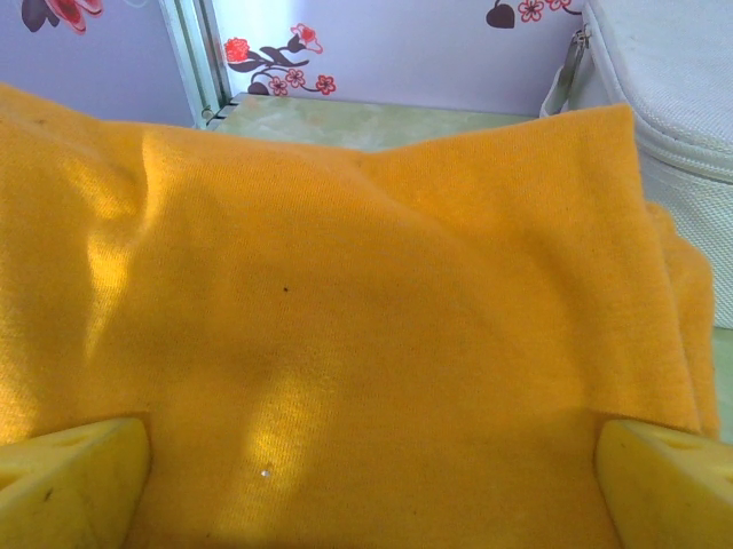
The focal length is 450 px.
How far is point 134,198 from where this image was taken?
11.3 centimetres

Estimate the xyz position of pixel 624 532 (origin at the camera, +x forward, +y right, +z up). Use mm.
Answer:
(85, 50, -50)

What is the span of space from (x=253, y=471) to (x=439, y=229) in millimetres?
69

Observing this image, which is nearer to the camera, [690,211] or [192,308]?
[192,308]

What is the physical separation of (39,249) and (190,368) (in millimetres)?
42

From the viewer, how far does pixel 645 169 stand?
200mm

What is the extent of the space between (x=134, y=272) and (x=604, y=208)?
109 millimetres

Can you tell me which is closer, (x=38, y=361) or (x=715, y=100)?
(x=38, y=361)

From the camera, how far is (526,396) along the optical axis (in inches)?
3.92

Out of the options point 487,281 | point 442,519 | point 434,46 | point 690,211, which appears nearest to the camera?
point 442,519

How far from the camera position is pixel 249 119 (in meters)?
0.389

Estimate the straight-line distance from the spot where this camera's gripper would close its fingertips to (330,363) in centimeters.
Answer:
1.4

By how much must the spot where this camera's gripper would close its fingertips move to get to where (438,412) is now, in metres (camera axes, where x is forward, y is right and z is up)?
(0.003, 0.015, -0.001)

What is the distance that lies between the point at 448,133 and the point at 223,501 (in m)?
0.336

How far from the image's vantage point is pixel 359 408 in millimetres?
97

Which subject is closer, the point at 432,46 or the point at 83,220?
the point at 83,220

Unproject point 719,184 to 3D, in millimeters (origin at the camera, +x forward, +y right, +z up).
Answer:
(171, 136, 34)

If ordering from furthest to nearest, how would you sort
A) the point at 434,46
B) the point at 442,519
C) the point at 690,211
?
1. the point at 434,46
2. the point at 690,211
3. the point at 442,519

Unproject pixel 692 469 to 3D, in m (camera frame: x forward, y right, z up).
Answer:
(0.069, 0.050, -0.030)

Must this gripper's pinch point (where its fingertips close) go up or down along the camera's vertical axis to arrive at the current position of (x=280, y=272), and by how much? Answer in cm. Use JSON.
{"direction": "up", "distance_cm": 3.0}

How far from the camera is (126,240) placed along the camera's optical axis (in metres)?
0.106

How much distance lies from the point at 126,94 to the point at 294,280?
1.158ft

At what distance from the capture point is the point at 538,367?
10.1 centimetres

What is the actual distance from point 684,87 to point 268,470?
0.245 metres

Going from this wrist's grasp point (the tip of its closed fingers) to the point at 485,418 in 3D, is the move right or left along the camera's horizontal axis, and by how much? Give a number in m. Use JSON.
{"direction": "right", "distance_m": 0.025}

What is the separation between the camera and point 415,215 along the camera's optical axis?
115 mm

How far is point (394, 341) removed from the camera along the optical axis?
10.4cm
